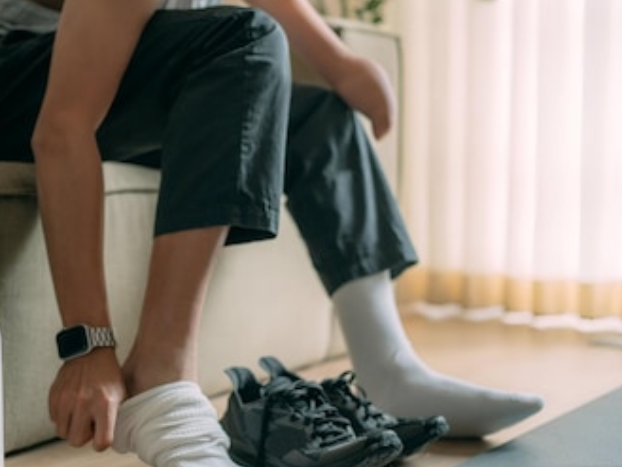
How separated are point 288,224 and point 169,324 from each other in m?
0.65

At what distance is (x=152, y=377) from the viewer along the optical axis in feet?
3.71

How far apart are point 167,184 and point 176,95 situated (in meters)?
0.15

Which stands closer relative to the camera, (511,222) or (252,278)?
(252,278)

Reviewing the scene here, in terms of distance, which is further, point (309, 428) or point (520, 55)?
point (520, 55)

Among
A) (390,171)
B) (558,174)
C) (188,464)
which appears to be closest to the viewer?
(188,464)

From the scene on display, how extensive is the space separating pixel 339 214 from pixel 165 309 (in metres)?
0.37

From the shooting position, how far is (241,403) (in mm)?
1287

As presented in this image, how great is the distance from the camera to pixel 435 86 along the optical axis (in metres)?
2.65

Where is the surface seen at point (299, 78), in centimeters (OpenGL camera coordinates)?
(-2, 26, -191)

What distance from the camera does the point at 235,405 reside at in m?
1.29

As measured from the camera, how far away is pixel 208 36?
1.24 meters

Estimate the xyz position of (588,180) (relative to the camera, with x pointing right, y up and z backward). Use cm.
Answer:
(58, 11, -242)

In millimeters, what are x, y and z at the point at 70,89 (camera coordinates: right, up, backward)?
(-249, 150, -1149)

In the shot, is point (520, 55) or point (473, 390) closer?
point (473, 390)

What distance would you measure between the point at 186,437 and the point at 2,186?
36cm

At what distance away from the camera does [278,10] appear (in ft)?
5.34

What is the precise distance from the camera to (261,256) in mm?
1706

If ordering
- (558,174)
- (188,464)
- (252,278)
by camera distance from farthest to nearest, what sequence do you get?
(558,174)
(252,278)
(188,464)

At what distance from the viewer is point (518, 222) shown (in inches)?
99.4

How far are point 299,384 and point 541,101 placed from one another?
54.1 inches

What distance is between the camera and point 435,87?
2648 mm
